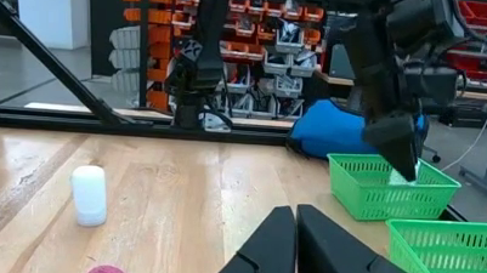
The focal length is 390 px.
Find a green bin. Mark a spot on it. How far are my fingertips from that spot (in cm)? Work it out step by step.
Where the fingertips would meet: pixel (292, 219), depth ≈ 10.9 cm
Green bin: pixel (375, 200), depth ≈ 49.5 cm
Forward = object depth − fingertip depth = 49.5 − 10.9 = 38.6 cm
Right of the fingertips ≈ 14.2 cm
Down from the fingertips ≈ 4.2 cm
Straight-line distance = √(forward² + right² + down²) = √(38.6² + 14.2² + 4.2²) = 41.3 cm
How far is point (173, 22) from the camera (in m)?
2.422
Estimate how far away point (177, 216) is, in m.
0.477
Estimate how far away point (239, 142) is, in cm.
76.4
